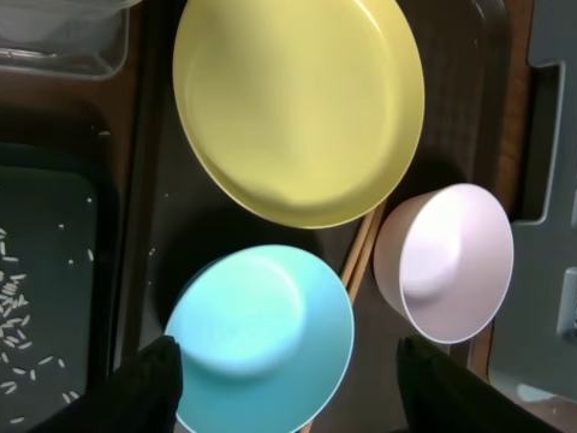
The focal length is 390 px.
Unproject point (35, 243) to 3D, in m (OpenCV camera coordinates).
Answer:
(-0.137, 0.015, 0.210)

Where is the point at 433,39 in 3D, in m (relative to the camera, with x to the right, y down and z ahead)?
(0.119, -0.146, 0.320)

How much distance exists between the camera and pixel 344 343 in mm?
250

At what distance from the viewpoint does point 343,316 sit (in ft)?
0.818

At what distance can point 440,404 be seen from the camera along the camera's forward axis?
0.071 metres

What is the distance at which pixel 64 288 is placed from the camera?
21.8 cm

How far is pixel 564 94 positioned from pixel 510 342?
23.2 cm

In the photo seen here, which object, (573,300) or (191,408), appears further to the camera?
(573,300)

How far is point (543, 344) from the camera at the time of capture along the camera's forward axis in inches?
13.50

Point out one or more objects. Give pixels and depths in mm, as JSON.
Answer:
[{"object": "light blue bowl", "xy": [259, 325], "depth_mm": 267}]

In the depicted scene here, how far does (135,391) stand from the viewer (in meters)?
0.068

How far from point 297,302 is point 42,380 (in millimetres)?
159

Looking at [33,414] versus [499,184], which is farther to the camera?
[499,184]

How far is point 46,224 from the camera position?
0.694 feet

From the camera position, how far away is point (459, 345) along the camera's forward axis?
0.353 metres

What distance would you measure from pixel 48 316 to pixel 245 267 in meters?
0.116

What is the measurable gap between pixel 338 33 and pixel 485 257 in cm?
21.3

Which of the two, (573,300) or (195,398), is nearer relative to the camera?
(195,398)
